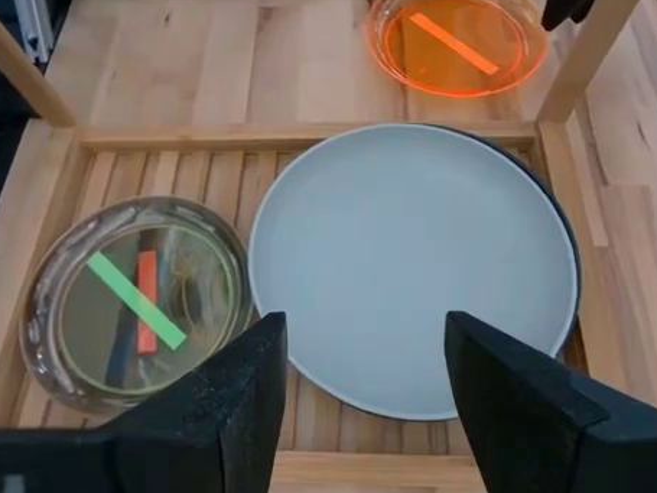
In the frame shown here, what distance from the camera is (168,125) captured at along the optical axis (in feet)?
1.310

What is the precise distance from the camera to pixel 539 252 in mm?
296

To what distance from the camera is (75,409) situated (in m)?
0.286

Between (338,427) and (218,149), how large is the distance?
0.764 ft

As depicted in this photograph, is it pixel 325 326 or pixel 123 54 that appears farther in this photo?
pixel 123 54

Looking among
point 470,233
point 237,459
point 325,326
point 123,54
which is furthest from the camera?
point 123,54

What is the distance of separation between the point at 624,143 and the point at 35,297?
1.499 feet

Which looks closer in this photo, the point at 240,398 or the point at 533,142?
the point at 240,398

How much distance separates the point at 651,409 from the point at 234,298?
27.6cm

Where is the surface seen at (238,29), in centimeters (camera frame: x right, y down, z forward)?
(-8.6, -20.8, 44.9)

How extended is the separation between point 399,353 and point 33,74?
31.9cm

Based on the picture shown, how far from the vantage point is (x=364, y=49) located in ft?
1.403

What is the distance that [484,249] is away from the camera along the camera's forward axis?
1.023 feet

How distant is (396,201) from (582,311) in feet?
0.459

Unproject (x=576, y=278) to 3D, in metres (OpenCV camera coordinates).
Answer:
(0.148, 0.019, 0.277)

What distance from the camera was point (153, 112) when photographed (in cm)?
40.8

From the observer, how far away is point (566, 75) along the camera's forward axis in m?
0.311

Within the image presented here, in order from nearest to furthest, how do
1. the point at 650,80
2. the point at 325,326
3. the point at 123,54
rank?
1. the point at 325,326
2. the point at 650,80
3. the point at 123,54

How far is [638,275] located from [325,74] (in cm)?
29.4

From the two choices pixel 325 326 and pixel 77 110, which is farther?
pixel 77 110

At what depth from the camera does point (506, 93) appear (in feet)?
1.305

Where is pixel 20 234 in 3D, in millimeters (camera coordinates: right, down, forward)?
(-228, -9, 343)

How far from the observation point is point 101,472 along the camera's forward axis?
35 millimetres
